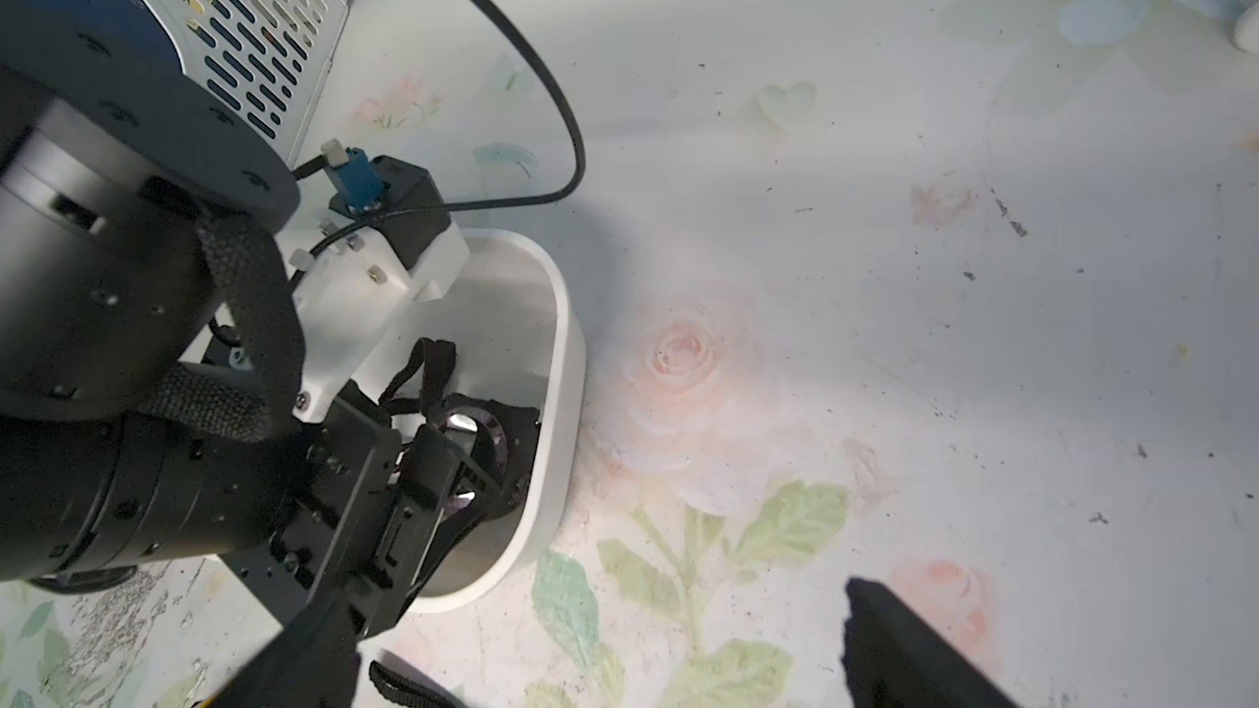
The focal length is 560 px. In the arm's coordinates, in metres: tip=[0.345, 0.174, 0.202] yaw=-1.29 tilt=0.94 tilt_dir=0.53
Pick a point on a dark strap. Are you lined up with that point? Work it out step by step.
Dark strap: at (405, 693)
Where the gripper would land, going straight down: (721, 588)
Offset right in the image ≈ -0.159 m
Offset up in the image ≈ -0.046 m
Image right, in the arm's axes = (cos(yaw), sin(yaw)) = (cos(-1.29), sin(-1.29)) = (0.277, -0.961)
Image up, in the arm's axes = (-sin(yaw), cos(yaw)) = (0.961, 0.277)
Move = offset right × image right + offset up × image up = -0.159 × (0.277, -0.961) + (-0.046) × (0.961, 0.277) = (-0.088, 0.140) m
New position = tip + move = (0.345, 0.174) + (-0.088, 0.140) = (0.257, 0.314) m
Distance to move = √((-0.088)² + 0.140²) = 0.165 m
Lined up (within 0.02 m)? 0.165 ≥ 0.02, so no
